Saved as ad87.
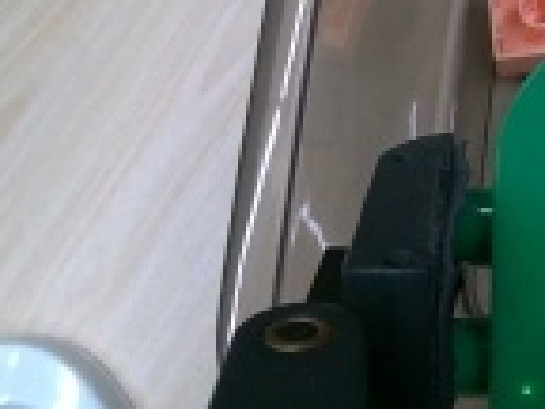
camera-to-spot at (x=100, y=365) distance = 11.7 inches
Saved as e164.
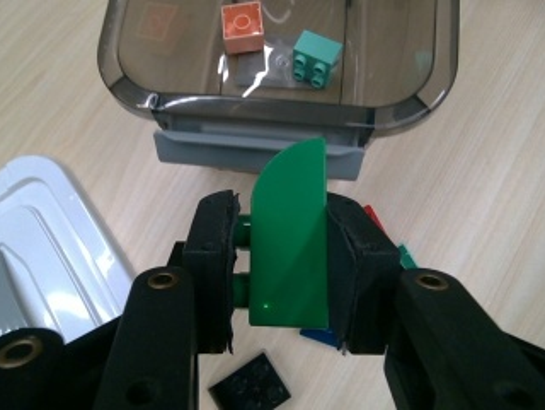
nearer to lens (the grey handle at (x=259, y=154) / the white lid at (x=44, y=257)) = the grey handle
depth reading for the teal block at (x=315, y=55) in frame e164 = 10.8 inches
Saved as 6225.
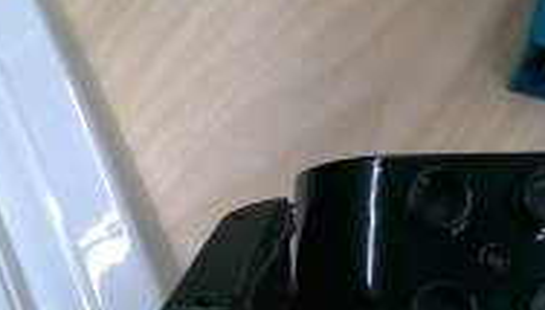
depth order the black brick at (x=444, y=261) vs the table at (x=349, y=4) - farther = the table
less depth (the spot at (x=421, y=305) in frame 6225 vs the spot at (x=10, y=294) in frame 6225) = the spot at (x=421, y=305) in frame 6225
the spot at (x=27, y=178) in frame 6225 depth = 7.2 inches
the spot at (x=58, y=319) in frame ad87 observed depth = 12.0 inches
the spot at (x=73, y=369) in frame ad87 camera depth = 11.4 inches
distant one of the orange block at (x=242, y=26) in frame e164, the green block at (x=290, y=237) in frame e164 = the orange block
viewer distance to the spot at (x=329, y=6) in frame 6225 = 7.4 inches
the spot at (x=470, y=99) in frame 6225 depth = 6.7 inches
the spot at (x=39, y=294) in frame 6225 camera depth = 6.9 inches
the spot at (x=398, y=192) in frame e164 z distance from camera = 11.2 inches
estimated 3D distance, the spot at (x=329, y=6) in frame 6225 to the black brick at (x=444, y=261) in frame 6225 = 4.5 inches
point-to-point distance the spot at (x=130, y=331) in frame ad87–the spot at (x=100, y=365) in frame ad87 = 0.6 inches
